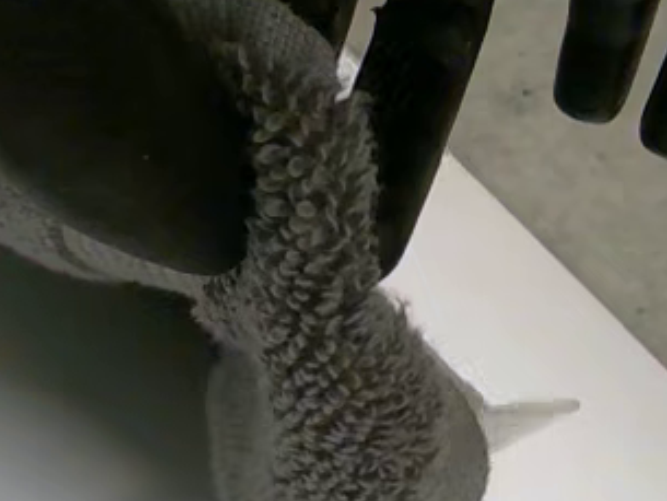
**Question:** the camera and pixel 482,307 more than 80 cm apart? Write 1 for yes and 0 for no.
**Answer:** 0

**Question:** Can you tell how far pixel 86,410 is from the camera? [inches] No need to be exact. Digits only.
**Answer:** 11

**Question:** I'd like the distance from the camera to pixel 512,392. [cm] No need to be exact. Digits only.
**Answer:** 48

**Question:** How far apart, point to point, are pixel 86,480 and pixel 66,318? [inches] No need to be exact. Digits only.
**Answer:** 3

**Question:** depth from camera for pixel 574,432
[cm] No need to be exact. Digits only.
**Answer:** 49

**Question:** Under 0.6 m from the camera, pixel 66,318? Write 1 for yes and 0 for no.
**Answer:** 1

